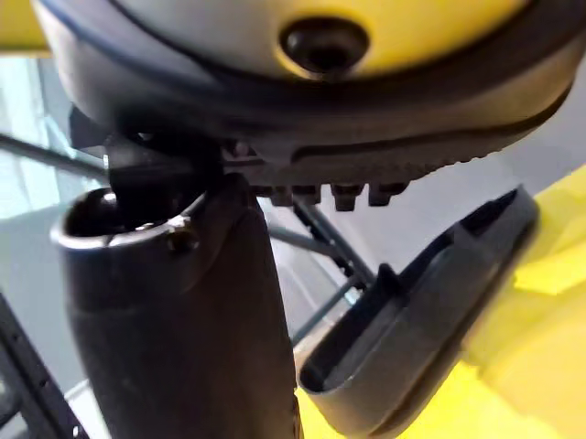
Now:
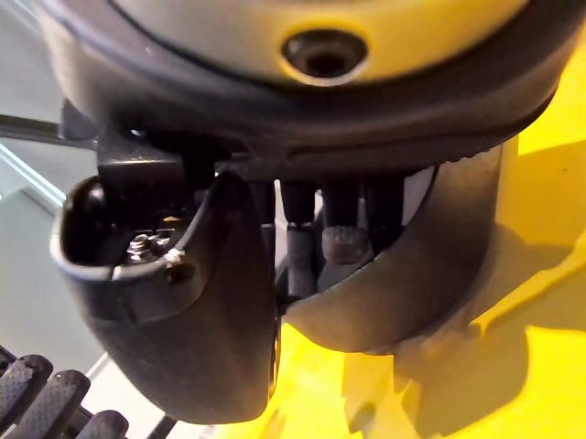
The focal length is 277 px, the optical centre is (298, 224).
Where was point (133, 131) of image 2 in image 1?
on the gripper
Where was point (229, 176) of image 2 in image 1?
on the gripper
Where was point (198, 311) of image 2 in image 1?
on the gripper
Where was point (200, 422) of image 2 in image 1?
out of view
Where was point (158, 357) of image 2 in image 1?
on the gripper
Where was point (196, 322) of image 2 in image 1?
on the gripper
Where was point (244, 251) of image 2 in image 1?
on the gripper
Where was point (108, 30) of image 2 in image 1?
on the gripper
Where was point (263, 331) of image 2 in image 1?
on the gripper
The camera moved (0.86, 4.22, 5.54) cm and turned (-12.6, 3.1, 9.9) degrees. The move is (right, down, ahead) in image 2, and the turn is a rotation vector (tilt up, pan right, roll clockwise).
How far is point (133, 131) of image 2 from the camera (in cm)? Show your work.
Match in image 1: it moves with the camera, so can't triangulate
Depth by eye ≈ 6.0 cm
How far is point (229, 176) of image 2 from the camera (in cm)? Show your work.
Match in image 1: it moves with the camera, so can't triangulate
Depth by eye ≈ 6.5 cm
